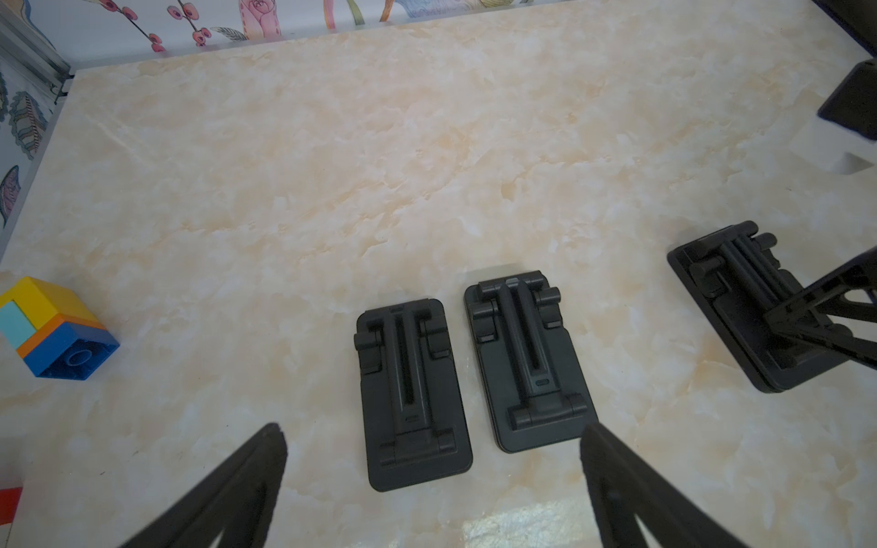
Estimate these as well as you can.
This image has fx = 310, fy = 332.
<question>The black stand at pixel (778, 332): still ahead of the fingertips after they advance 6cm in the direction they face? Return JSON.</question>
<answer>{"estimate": true}</answer>
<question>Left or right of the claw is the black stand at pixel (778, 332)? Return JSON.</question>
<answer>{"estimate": "right"}</answer>
